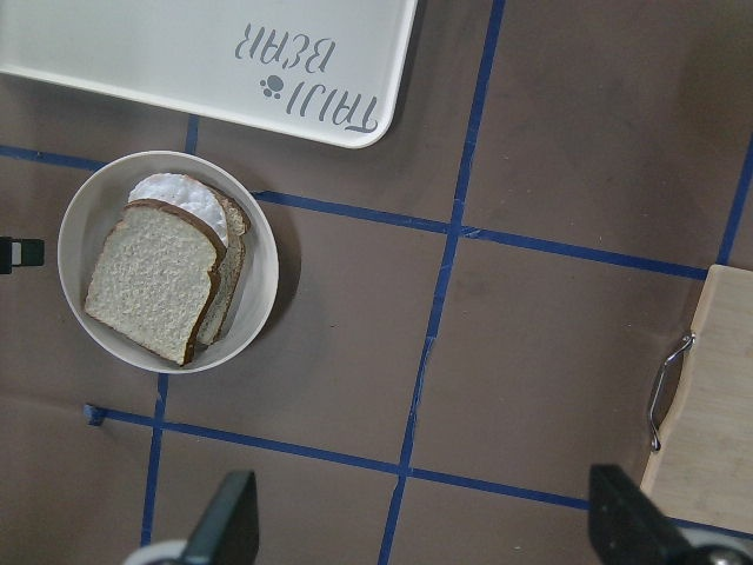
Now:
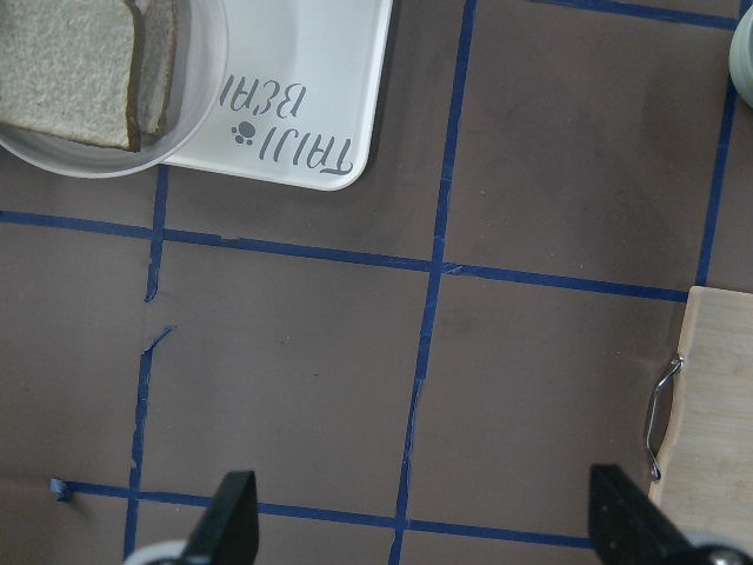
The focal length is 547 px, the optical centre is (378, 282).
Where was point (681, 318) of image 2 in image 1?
[698, 296]
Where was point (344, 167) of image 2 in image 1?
[368, 125]
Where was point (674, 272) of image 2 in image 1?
[696, 249]
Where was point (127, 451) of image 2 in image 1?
[154, 385]
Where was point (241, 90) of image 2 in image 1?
[271, 43]
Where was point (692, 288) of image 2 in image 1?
[712, 267]
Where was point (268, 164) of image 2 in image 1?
[295, 118]
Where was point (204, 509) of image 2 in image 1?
[222, 442]
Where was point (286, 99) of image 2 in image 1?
[315, 54]
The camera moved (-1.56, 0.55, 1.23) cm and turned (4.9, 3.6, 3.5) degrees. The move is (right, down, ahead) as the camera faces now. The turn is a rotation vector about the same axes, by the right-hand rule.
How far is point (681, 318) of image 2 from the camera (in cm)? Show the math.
In image 1: (698, 296)
Lens distortion: small
With the camera's turn undone = (698, 296) rotated by (-4.9, -3.6, -3.5) degrees = (656, 324)
Shift in x = 656 - 681 = -25 px
Pixels from centre = 656 - 378 = 278 px
Depth = (focal length · move right - pixels from centre · move ahead) / shift = (547 · (-1.56) - 278 · 1.23) / (-25) = (-853.32 - 341.94) / (-25) = -1195.26 / (-25) = 47.8 cm
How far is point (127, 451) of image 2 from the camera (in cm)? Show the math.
In image 1: (154, 385)
Lens distortion: small
With the camera's turn undone = (154, 385) rotated by (-4.9, -3.6, -3.5) degrees = (116, 453)
Shift in x = 116 - 127 = -11 px
Pixels from centre = 116 - 378 = -262 px
Depth = (focal length · move right - pixels from centre · move ahead) / shift = (547 · (-1.56) - (-262) · 1.23) / (-11) = (-853.32 - (-322.26)) / (-11) = -531.06 / (-11) = 48.3 cm
